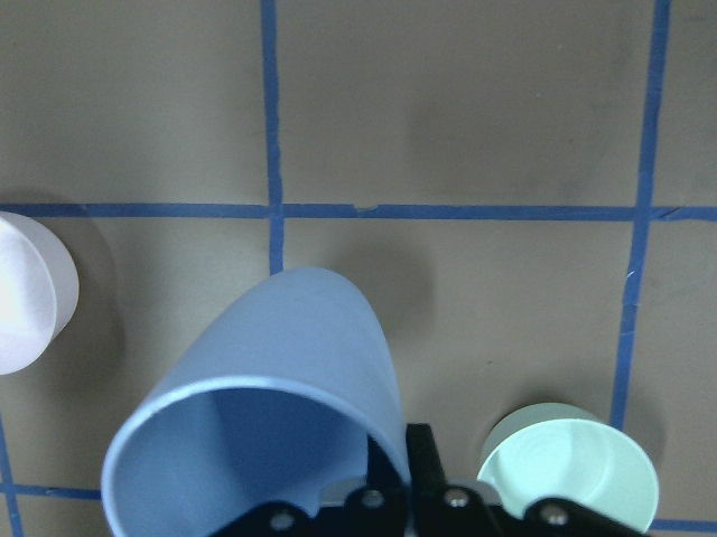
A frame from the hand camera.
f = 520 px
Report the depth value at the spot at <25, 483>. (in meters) Roughly 0.433 meters.
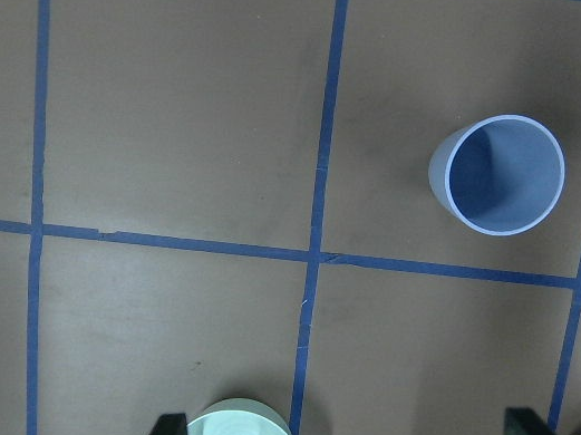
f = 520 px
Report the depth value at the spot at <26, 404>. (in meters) Roughly 0.484 meters.
